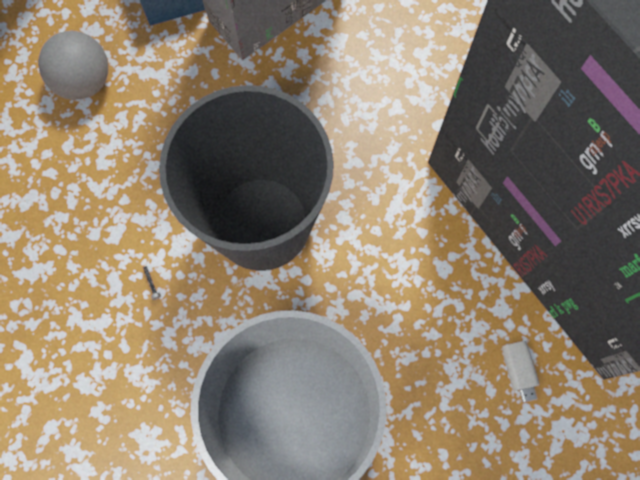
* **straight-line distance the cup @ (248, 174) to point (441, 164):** 4 inches.
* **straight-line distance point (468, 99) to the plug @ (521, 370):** 6 inches.
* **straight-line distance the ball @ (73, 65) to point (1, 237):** 4 inches.
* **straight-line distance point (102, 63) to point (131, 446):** 9 inches.
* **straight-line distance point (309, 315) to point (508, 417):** 6 inches.
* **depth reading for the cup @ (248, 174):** 18 inches.
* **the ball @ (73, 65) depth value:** 18 inches.
